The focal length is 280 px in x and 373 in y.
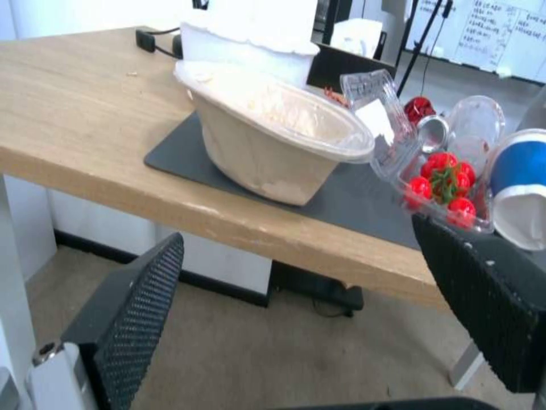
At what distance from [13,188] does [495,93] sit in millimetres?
3415

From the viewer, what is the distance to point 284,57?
0.348 meters

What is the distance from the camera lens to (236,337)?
1003 millimetres

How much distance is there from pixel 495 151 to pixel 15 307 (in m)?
0.751

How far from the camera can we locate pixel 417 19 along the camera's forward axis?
219.4 cm

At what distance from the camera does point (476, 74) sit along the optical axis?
2490mm

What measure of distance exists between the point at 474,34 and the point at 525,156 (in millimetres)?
2489

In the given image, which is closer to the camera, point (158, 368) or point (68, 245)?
point (158, 368)

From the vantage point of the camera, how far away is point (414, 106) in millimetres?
527

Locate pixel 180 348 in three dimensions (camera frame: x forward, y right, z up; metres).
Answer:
(0.931, -0.316, -0.347)

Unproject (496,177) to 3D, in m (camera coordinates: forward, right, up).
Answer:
(0.328, 0.266, 0.030)

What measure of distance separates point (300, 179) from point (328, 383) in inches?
34.53

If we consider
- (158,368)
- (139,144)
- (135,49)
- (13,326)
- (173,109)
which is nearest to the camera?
(139,144)

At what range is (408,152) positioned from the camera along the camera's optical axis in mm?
355

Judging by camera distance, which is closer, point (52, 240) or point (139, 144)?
point (139, 144)

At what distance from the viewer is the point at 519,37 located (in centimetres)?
216.7

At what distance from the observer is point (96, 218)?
1067 millimetres

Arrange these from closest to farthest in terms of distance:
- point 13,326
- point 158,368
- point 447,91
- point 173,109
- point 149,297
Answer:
point 149,297 → point 173,109 → point 13,326 → point 158,368 → point 447,91

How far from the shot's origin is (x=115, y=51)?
0.531 m

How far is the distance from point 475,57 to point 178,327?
2676 millimetres

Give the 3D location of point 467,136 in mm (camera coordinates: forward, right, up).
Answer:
(402, 284, 82)

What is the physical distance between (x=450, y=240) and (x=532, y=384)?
0.113ft

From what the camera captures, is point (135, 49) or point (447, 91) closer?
point (135, 49)
